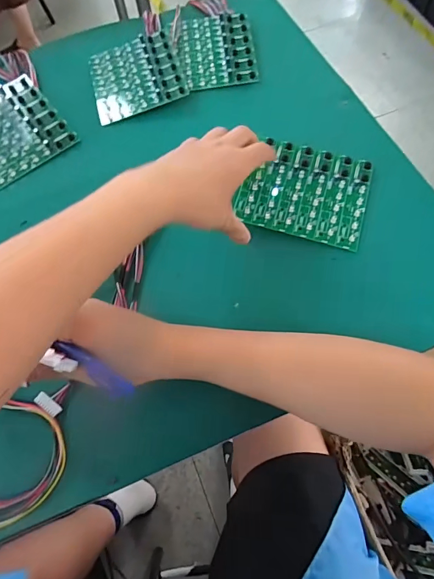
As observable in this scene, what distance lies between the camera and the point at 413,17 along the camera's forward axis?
1.499 meters

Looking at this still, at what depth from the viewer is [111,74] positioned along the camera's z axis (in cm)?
51.4

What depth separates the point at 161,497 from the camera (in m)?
0.941

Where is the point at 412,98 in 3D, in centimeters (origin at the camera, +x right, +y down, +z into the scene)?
(70.9, -69.3, 137.0)

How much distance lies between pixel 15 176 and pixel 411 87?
145.9 cm

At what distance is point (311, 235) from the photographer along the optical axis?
0.402 metres

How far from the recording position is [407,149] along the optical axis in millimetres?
1349

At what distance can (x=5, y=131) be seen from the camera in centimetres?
47.5

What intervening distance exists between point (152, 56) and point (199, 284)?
1.102 feet

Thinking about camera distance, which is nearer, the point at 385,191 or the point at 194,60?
the point at 385,191

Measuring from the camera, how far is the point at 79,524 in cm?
63.8

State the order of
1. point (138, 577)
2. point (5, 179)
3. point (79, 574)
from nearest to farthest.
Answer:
point (5, 179) → point (79, 574) → point (138, 577)

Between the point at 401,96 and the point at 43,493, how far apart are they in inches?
63.49

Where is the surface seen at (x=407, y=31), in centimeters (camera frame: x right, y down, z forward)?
(75.4, -102.5, 149.6)

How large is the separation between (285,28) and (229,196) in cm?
36.6

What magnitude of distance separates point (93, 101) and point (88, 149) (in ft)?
0.262

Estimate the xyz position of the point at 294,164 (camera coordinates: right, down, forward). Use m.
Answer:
(0.089, -0.144, 0.433)

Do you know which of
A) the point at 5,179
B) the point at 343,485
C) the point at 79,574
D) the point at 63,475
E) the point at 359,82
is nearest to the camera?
the point at 63,475

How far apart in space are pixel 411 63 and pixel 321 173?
137.9 cm

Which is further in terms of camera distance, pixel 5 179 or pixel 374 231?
pixel 5 179

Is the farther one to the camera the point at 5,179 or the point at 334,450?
the point at 334,450

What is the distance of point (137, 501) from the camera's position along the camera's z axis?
0.833 metres

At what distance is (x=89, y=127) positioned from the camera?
1.591ft
